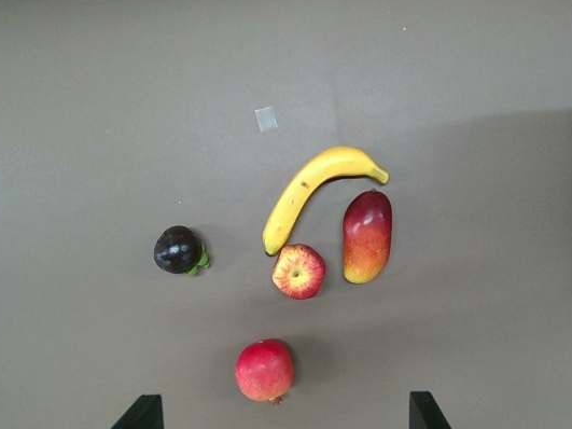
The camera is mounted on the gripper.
Q: Looking across the image horizontally, which side of the gripper fingers is the banana at column 342, row 161 on?
A: right
Q: Tell me the move, in the camera's own directions (left/right, up/down, forward/back), that brings the banana at column 342, row 161 to where the pomegranate at column 263, row 363 is.
A: 10 cm left, then 26 cm down, then 1 cm forward
Q: Along the gripper's pointing axis, does a displacement of 20 cm bring the fingertips beyond the plane level with the apple at column 298, row 271? (Y/N)
A: N
